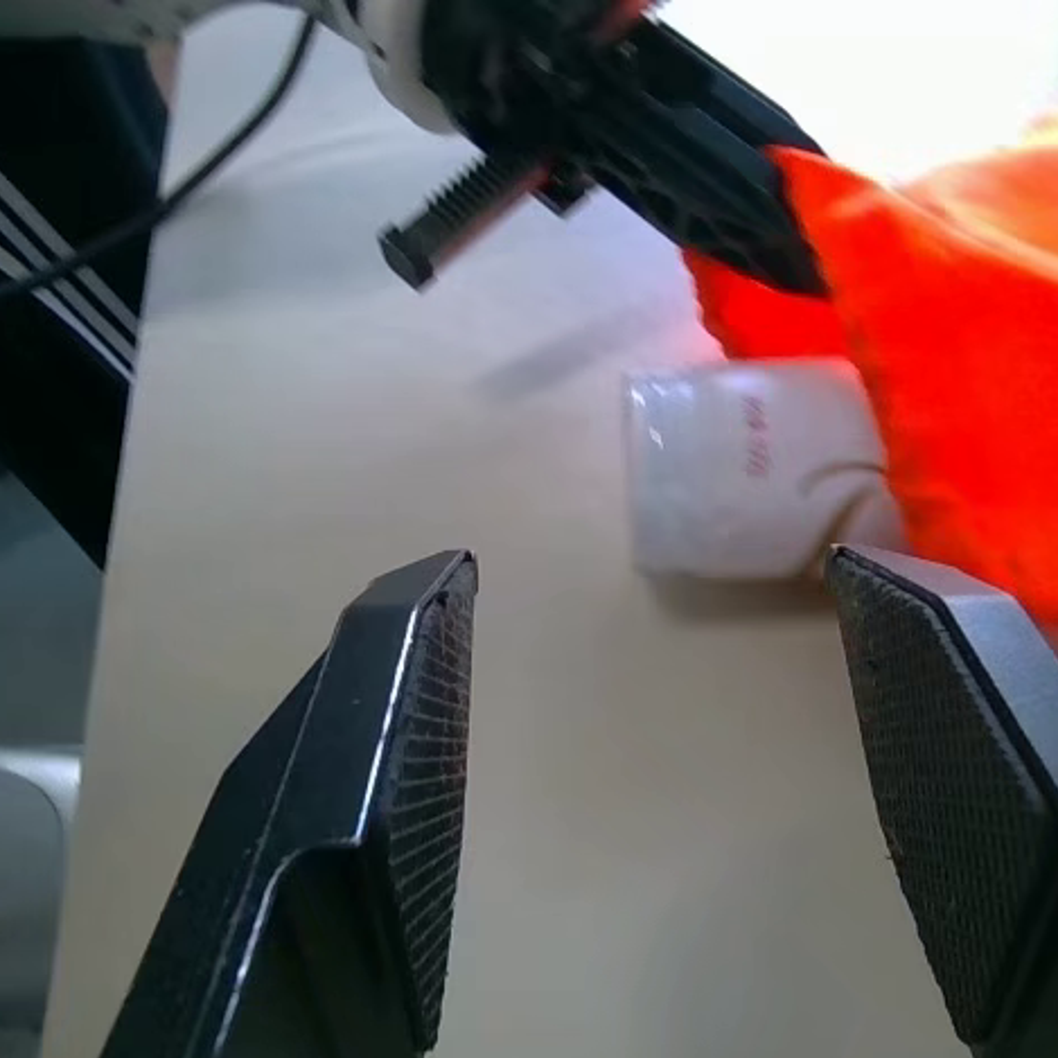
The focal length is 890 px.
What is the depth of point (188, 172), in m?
0.324
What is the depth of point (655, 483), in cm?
17.7
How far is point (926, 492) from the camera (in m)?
0.158
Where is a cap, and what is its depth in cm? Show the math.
Location: (741, 470)
Edge pixels: (628, 479), (885, 463)
Size in the image = sqrt((885 - 628)**2 + (479 - 463)**2) = 257 px
Actual size ~ 4.9 cm
Depth = focal length * actual size / size in the image = 890 * 4.9 / 257 = 17.0 cm
